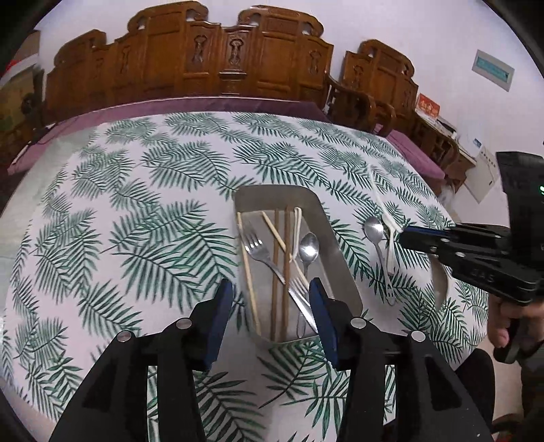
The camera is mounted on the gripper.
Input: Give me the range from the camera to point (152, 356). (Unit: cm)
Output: 6.4 cm
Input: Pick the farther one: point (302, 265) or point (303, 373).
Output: point (302, 265)
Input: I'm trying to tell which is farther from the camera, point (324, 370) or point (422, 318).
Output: point (422, 318)
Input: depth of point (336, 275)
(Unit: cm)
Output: 26.2 cm
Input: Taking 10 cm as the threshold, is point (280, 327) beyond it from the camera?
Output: yes
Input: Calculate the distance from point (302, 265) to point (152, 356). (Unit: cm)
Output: 24.1 cm
